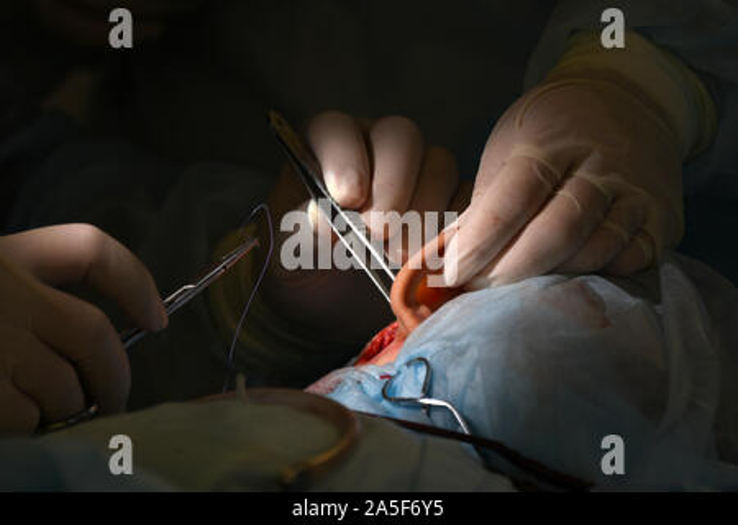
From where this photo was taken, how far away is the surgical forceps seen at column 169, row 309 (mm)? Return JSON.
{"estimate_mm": 445}

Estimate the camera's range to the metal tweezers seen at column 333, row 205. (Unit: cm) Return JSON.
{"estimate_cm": 51.6}

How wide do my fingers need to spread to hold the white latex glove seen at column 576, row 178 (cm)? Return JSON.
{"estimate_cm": 10.1}

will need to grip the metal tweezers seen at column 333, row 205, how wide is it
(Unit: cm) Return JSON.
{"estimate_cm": 1.0}

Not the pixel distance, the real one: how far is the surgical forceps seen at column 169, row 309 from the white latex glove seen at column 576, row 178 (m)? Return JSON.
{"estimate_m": 0.203}

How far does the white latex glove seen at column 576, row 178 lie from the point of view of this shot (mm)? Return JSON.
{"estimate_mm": 454}

